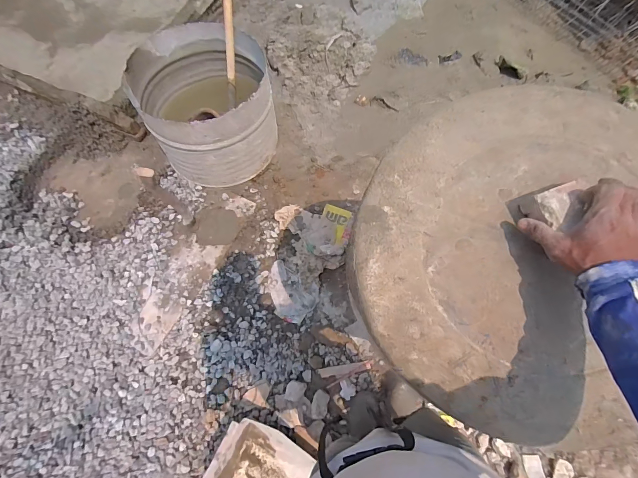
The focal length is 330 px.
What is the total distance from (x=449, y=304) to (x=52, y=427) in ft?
4.429

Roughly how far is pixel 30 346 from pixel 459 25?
2.658m

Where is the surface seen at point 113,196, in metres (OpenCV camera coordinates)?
(-1.081, -0.225, 1.747)

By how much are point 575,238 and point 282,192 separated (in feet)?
4.240

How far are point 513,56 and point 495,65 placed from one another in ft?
0.433

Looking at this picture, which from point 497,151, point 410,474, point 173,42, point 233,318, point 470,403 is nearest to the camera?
point 410,474

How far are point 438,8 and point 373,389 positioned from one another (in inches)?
87.52

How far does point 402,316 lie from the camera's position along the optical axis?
486mm

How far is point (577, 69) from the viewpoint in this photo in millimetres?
1789

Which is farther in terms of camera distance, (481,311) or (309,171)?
(309,171)

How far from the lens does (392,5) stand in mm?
2062

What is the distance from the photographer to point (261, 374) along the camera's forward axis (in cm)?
127.8

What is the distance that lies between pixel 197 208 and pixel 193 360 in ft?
2.244

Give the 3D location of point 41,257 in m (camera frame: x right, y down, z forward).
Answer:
(-1.189, 0.080, 1.421)

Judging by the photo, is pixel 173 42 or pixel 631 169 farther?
pixel 173 42

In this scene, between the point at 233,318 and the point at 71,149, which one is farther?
the point at 71,149

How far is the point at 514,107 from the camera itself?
0.519 metres

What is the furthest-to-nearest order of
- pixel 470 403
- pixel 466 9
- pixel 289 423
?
pixel 466 9 → pixel 289 423 → pixel 470 403

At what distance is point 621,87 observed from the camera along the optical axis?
1.774 metres

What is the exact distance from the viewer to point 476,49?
1.874 m

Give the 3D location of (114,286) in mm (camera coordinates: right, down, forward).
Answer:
(-880, 206, 1425)

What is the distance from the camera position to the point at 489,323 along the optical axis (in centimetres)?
46.6

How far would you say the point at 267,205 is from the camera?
1.567 m
